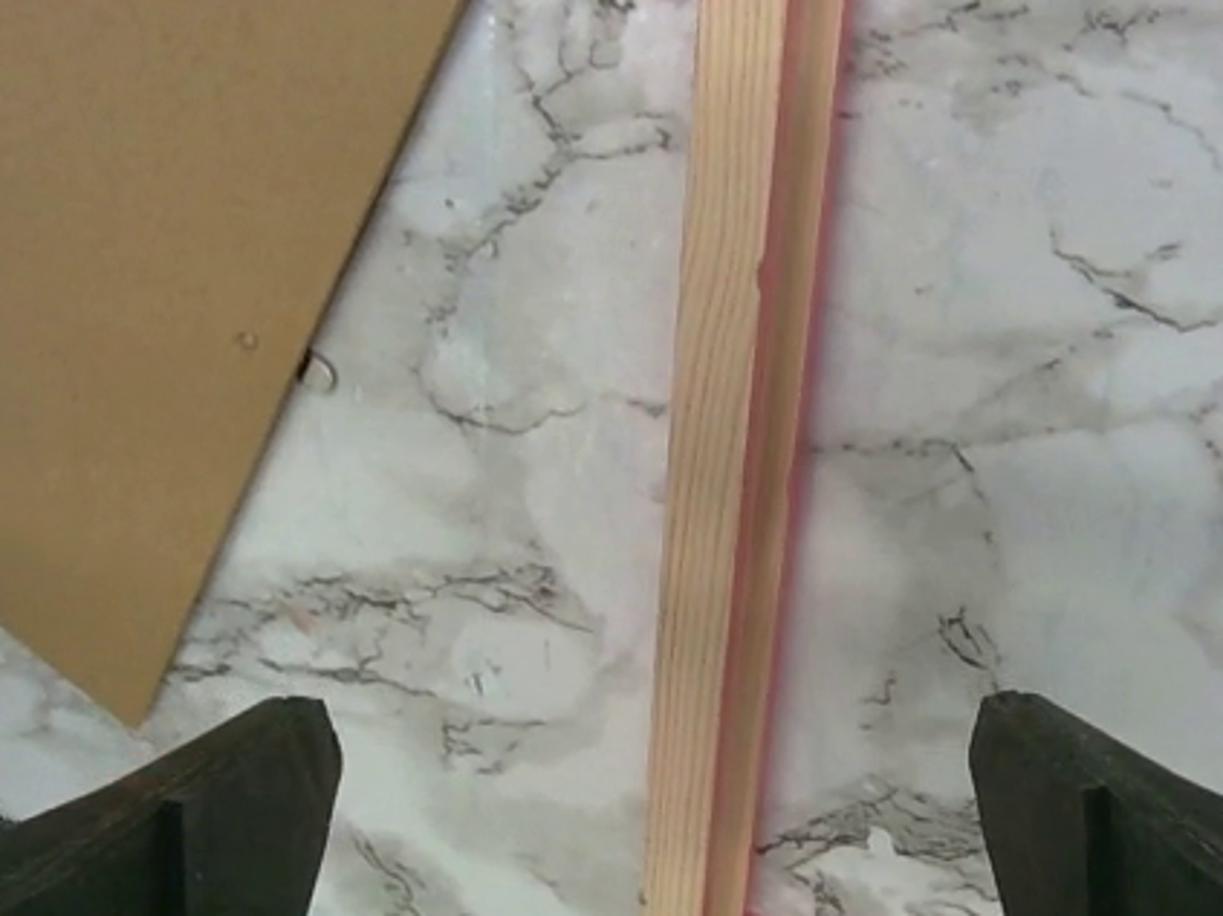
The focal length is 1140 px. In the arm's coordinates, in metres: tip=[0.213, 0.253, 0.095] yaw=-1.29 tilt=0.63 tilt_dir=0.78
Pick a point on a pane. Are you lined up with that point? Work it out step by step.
Pane: at (1215, 429)
Spot straight below the gripper: (802, 544)
Gap right in the picture ~ 0.071 m
Gap up in the picture ~ 0.026 m
Picture right, in the arm's axes = (cos(yaw), sin(yaw)) = (cos(-1.29), sin(-1.29)) = (0.277, -0.961)
Picture up, in the arm's axes = (-sin(yaw), cos(yaw)) = (0.961, 0.277)
Move = gap right * picture right + gap up * picture up = 0.071 * (0.277, -0.961) + 0.026 * (0.961, 0.277) = (0.045, -0.061) m
New position = tip + move = (0.213, 0.253) + (0.045, -0.061) = (0.258, 0.192) m
Length of the move = sqrt(0.045**2 + (-0.061)**2) = 0.076 m
Lined up (within 0.02 m)? 0.076 >= 0.02, so no
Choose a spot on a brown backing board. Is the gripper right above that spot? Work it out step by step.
Brown backing board: at (192, 59)
Spot straight below the gripper: (802, 544)
Gap right in the picture ~ -0.123 m
Gap up in the picture ~ 0.092 m
Picture right, in the arm's axes = (cos(yaw), sin(yaw)) = (cos(-1.29), sin(-1.29)) = (0.277, -0.961)
Picture up, in the arm's axes = (-sin(yaw), cos(yaw)) = (0.961, 0.277)
Move = gap right * picture right + gap up * picture up = -0.123 * (0.277, -0.961) + 0.092 * (0.961, 0.277) = (0.054, 0.144) m
New position = tip + move = (0.213, 0.253) + (0.054, 0.144) = (0.267, 0.397) m
Length of the move = sqrt(0.054**2 + 0.144**2) = 0.154 m
Lined up (within 0.02 m)? 0.154 >= 0.02, so no
